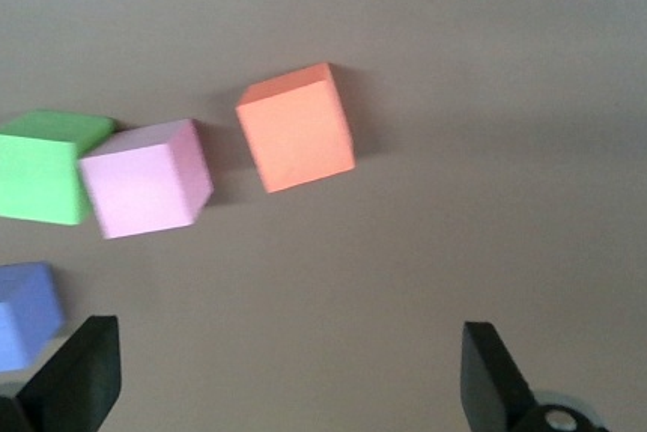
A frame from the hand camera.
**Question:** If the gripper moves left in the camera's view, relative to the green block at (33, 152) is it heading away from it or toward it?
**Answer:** toward it

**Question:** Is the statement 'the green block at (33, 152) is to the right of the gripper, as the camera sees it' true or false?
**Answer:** false

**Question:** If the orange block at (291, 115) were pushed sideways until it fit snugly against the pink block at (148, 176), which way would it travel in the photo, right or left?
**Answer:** left

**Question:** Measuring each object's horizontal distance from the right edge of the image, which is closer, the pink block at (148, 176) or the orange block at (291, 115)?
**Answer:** the orange block

